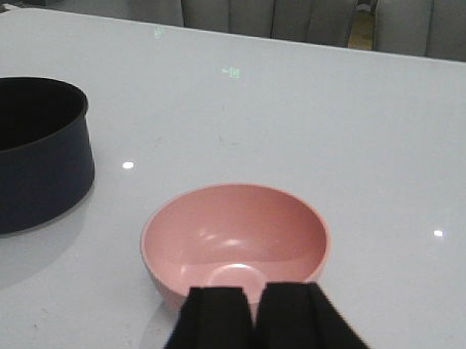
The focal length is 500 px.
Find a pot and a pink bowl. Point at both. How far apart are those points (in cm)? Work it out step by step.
Pot: at (4, 155), depth ≈ 40.6 cm
Pink bowl: at (246, 235), depth ≈ 42.3 cm
Difference across the image ≈ 20.4 cm
Depth difference = 42.3 - 40.6 = 1.7 cm
Distance = √(difference across the image² + depth difference²) = √(20.4² + 1.7²) = 20.5 cm
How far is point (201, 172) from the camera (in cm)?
54.3
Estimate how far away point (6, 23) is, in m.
1.011
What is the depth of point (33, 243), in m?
0.444
